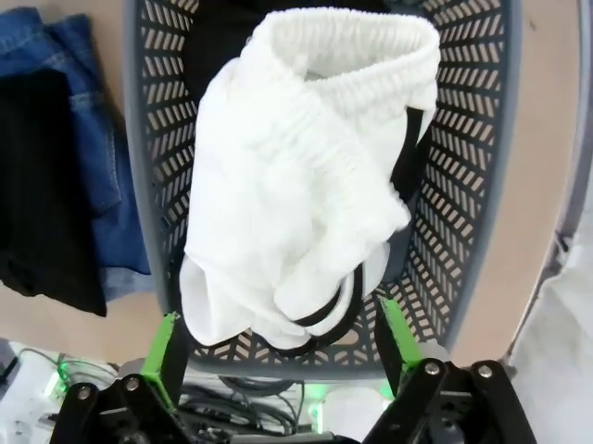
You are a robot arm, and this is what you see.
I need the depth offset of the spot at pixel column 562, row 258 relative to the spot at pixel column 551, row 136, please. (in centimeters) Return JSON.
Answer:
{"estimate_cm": 94.0}
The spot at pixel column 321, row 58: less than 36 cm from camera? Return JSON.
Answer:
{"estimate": true}
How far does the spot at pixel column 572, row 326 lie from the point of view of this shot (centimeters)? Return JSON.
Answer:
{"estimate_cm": 109.0}
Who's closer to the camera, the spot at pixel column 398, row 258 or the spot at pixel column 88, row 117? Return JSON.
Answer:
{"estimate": "spot at pixel column 88, row 117"}
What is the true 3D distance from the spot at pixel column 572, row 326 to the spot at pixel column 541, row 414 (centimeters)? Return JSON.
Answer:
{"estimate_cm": 50.3}
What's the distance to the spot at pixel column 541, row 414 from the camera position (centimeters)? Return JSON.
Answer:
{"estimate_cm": 116.9}
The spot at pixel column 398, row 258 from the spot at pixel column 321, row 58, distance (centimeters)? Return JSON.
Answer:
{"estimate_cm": 24.4}
